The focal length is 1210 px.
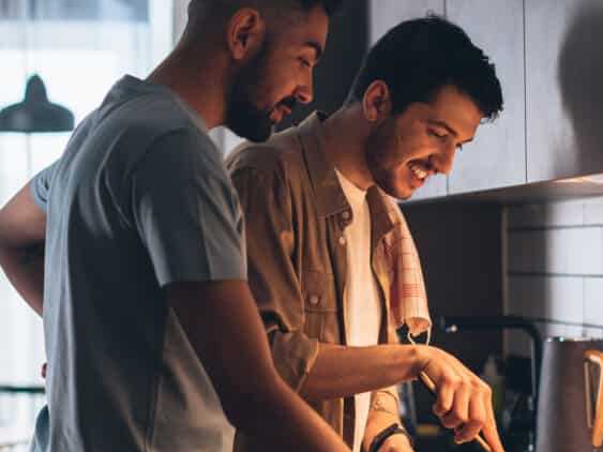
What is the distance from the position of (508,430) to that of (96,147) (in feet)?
5.35

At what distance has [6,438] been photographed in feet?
14.7

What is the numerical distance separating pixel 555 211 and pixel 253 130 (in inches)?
58.3

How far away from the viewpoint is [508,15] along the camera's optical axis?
2.07 meters

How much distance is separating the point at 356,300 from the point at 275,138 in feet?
1.00

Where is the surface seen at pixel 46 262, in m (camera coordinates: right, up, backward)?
(-0.31, -0.04, -1.45)

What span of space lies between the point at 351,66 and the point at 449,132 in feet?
4.29

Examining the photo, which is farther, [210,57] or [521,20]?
[521,20]

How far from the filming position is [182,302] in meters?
1.24

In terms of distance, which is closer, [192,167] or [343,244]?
[192,167]

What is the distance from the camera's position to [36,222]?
69.8 inches

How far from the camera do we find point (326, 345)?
1785mm

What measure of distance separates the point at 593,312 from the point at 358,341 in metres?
0.80

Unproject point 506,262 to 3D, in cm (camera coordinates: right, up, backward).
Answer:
(53, -10, -316)

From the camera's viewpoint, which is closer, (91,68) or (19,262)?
(19,262)

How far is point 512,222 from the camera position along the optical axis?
10.3 ft

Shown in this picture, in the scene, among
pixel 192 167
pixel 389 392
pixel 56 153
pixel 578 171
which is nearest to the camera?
pixel 192 167

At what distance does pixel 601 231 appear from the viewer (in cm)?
259

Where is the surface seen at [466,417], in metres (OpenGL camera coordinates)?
(0.23, -0.26, -1.67)

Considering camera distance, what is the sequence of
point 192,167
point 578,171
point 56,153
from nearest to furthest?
1. point 192,167
2. point 578,171
3. point 56,153

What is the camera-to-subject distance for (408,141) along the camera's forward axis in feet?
6.38

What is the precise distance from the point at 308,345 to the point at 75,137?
0.47m

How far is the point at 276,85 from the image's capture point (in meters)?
1.50
